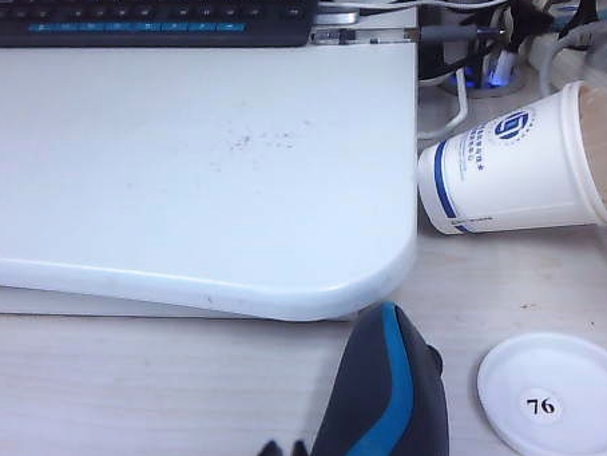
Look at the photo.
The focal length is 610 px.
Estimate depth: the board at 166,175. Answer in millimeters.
approximately 339 mm
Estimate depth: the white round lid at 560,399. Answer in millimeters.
approximately 261 mm
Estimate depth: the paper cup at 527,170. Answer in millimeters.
approximately 295 mm
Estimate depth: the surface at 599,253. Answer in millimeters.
approximately 333 mm
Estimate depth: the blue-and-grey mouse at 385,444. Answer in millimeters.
approximately 198 mm
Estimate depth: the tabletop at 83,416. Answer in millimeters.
approximately 289 mm
